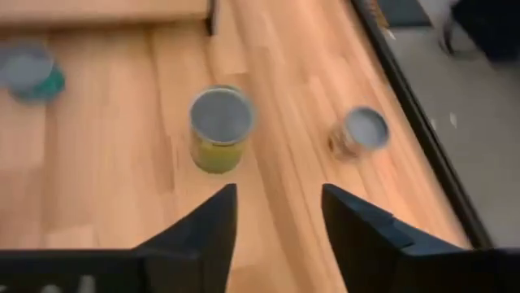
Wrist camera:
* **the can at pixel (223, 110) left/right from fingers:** Left 1.8 inches.
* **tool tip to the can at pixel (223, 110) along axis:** 6.7 inches.
